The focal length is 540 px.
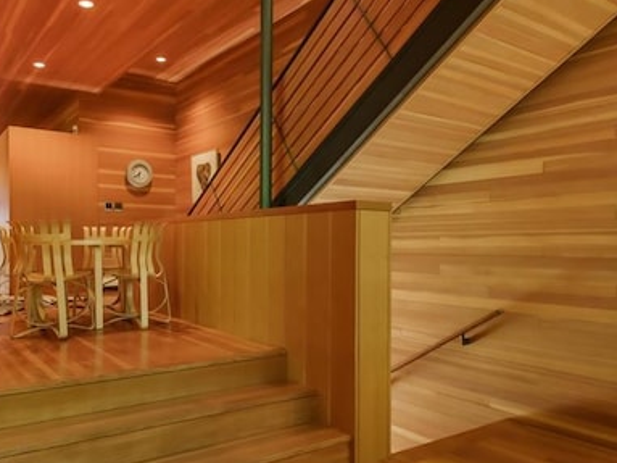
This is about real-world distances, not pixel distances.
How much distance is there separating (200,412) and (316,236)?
1.17 metres

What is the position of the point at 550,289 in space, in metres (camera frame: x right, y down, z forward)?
(1.78, 0.45, 4.28)

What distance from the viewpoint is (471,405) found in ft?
15.4

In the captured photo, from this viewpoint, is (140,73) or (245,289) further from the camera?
(140,73)

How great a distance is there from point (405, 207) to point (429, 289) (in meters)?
0.81

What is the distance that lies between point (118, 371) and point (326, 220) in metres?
1.39

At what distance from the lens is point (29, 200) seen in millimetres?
6907

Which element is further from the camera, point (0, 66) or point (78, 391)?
point (0, 66)

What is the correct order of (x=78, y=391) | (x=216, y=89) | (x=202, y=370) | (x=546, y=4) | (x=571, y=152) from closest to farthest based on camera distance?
(x=78, y=391), (x=202, y=370), (x=546, y=4), (x=571, y=152), (x=216, y=89)

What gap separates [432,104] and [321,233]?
5.14ft

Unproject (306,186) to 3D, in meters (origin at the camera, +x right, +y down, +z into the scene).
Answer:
(-0.03, -0.36, 4.41)

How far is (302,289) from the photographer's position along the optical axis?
3.21 meters

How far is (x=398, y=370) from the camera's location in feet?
17.5

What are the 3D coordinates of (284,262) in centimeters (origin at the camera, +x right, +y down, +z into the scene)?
(-16, 19, 335)

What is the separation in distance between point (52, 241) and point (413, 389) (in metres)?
3.51

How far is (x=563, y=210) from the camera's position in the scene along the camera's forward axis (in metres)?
4.25

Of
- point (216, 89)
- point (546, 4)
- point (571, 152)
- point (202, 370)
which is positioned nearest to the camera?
point (202, 370)

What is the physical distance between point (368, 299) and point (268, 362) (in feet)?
2.54

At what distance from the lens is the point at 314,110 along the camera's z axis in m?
4.53

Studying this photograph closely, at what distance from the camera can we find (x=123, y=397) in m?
2.59

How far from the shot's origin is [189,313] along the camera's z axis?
175 inches

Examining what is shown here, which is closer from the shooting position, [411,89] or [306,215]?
[306,215]

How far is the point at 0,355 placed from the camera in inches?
116
